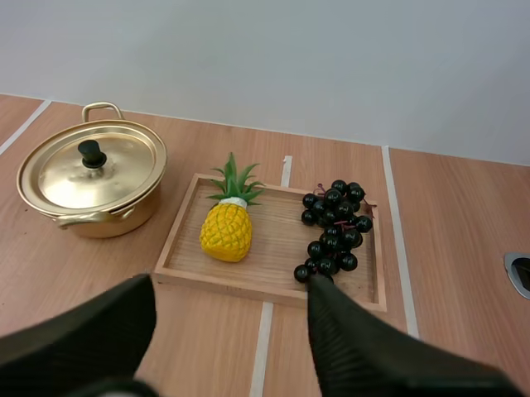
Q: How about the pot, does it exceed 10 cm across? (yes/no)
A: yes
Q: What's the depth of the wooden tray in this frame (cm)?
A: ~38.0 cm
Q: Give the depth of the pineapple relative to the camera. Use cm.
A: ~35.4 cm
